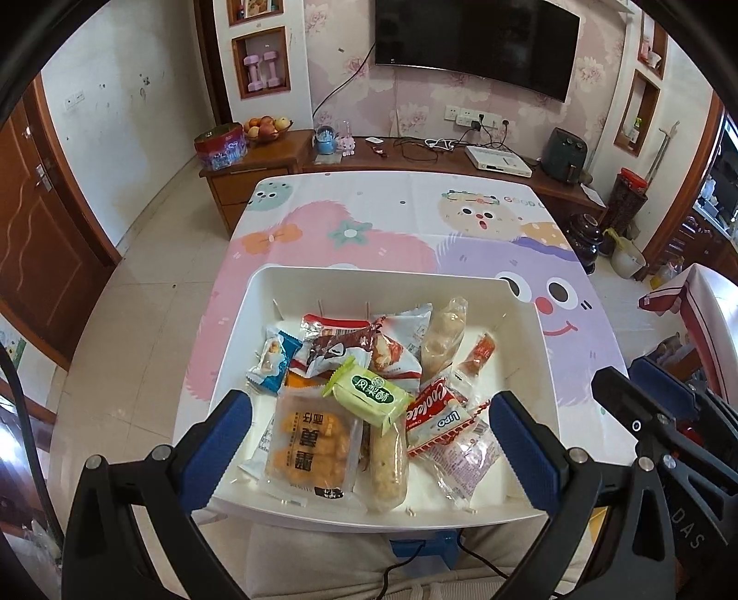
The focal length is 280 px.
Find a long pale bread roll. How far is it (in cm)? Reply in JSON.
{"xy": [443, 337], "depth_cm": 29.0}
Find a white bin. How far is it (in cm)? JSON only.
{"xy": [258, 296], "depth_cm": 30.9}
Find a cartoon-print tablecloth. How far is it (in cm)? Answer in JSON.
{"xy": [415, 222], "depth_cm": 48.3}
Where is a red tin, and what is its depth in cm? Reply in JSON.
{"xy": [220, 146], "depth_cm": 94.6}
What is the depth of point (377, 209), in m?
0.505
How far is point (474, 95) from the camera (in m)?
1.132
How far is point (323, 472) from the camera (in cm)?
20.6
